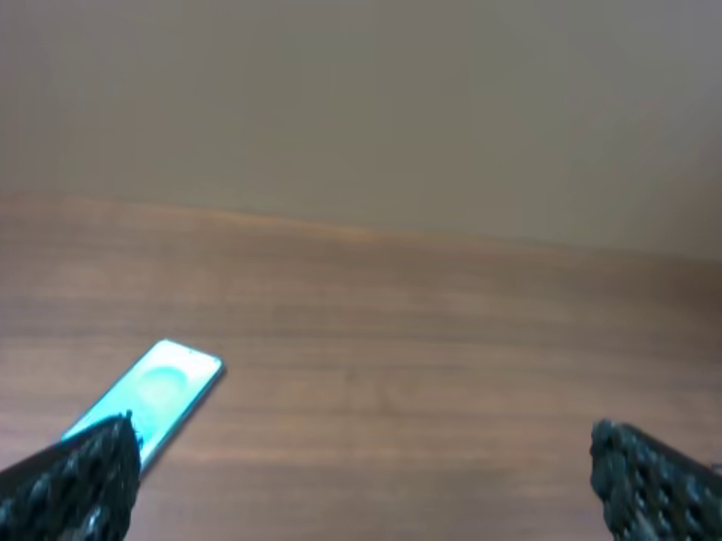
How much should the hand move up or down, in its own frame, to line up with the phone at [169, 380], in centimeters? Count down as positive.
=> 20.2
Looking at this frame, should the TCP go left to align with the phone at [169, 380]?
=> Yes
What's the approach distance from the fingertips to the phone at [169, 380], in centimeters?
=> 27.0
